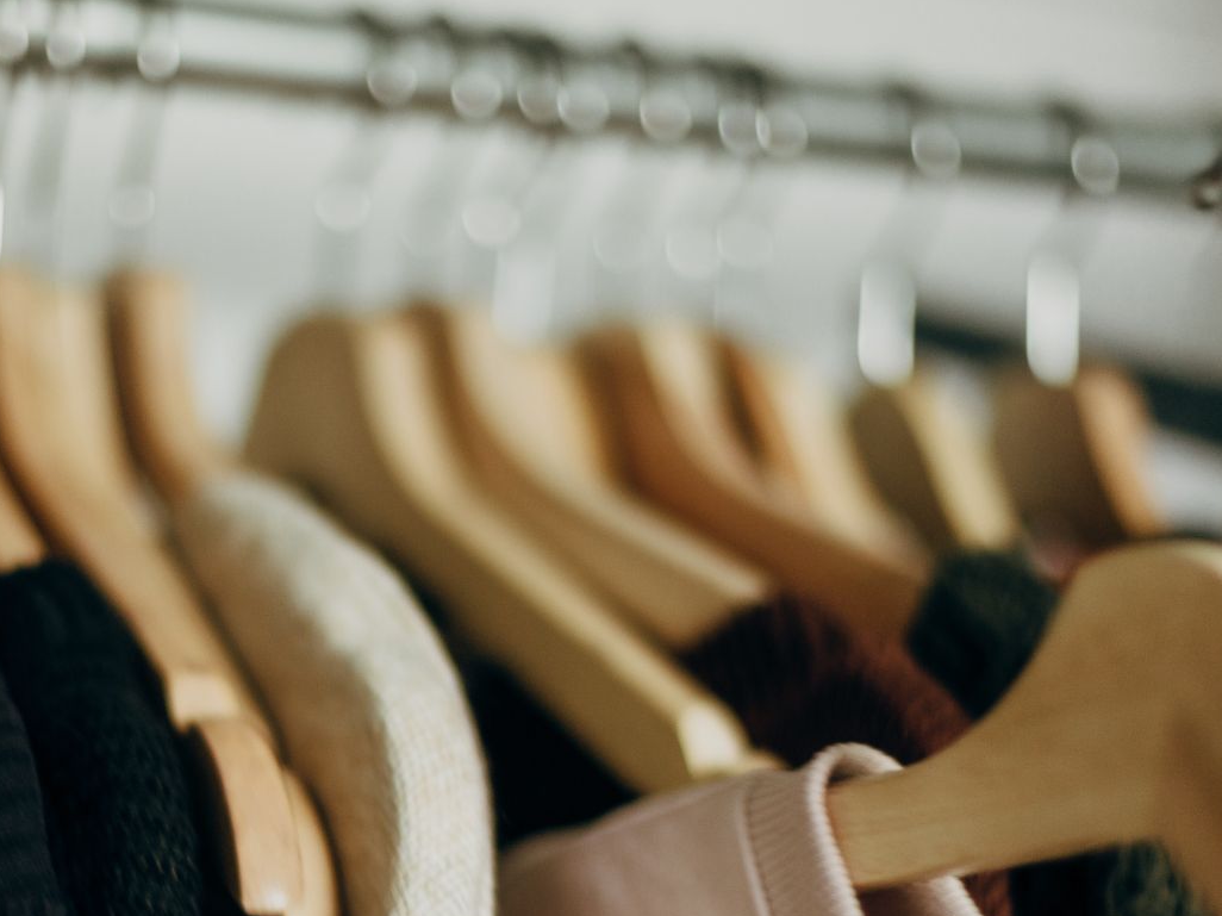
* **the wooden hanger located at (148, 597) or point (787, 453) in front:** the wooden hanger located at (148, 597)
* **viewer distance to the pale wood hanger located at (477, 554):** 747 mm
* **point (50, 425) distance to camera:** 783 mm
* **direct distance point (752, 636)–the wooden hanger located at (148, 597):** 166 mm
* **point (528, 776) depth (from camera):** 748 mm
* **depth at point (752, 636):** 690 mm
